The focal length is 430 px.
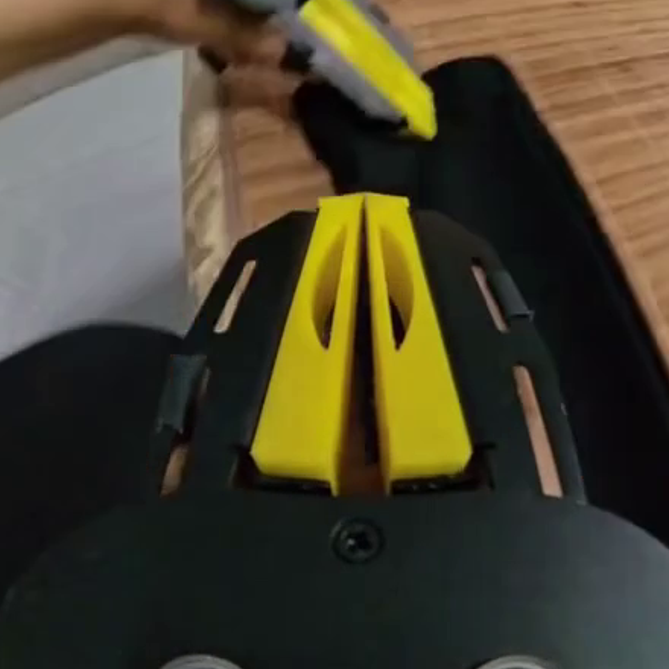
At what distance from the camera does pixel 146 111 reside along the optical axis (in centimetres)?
100.5

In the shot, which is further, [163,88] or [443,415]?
[163,88]

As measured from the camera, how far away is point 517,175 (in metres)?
0.233

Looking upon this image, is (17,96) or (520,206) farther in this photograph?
(17,96)

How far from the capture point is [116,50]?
1009mm

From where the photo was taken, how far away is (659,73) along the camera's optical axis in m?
0.240

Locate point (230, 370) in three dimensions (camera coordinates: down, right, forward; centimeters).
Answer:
(0.7, -1.9, 7.8)

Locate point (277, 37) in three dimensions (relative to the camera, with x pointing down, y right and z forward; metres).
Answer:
(-0.159, -0.035, 0.191)

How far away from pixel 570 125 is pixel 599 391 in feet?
0.618

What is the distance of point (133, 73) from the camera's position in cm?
103.9

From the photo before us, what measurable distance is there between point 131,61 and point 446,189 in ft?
4.263

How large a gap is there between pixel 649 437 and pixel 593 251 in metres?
0.113

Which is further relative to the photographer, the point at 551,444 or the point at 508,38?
the point at 508,38

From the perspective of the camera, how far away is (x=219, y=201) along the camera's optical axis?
0.909ft

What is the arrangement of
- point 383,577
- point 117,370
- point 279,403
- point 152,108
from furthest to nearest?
point 152,108 → point 117,370 → point 279,403 → point 383,577

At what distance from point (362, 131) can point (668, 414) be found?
0.844 ft

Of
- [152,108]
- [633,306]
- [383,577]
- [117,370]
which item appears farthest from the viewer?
[152,108]

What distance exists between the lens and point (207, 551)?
0.054 m

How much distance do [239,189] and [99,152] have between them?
3.380 feet

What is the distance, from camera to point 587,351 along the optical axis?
213 millimetres

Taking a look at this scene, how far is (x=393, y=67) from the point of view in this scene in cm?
21.7

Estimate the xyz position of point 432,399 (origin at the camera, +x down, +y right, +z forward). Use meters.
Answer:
(0.011, 0.016, 0.072)

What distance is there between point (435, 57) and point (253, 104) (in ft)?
0.492
